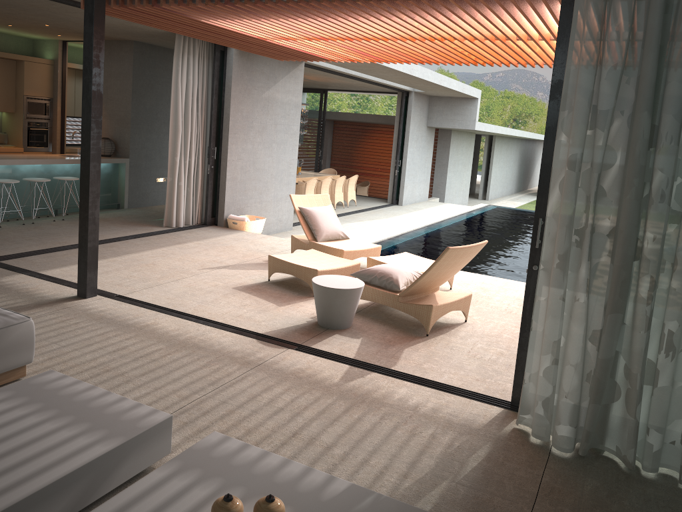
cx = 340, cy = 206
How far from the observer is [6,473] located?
236cm

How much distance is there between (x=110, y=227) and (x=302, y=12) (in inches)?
195

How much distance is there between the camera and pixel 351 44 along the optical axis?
23.6 feet

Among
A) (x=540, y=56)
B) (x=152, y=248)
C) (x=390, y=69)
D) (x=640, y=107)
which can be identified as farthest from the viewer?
(x=390, y=69)

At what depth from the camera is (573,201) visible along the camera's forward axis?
10.7 feet

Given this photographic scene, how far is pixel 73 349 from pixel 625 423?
11.9 feet

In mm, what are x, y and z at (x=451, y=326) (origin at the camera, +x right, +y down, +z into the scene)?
(1035, 1124, 5527)

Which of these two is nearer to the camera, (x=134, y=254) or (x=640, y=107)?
(x=640, y=107)

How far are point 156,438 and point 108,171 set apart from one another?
8302mm

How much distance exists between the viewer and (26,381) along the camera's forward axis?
124 inches

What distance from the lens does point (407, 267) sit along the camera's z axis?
6.61m

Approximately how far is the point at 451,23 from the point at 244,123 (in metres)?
4.98

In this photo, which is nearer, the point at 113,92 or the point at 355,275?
the point at 355,275

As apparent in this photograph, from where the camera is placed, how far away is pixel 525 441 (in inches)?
136

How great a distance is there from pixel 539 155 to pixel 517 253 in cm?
2981

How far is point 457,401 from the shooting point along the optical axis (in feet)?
12.8

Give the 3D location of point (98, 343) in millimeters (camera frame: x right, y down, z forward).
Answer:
(-1800, 1018, 4376)

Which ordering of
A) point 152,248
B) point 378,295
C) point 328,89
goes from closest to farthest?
point 378,295, point 152,248, point 328,89

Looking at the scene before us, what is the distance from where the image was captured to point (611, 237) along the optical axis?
10.9 feet

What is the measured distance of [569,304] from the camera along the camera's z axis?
342 centimetres

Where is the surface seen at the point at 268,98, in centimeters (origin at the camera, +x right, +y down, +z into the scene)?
(-127, -189, 1031)

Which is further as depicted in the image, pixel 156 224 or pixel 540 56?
pixel 156 224

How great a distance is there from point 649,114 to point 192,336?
3557mm
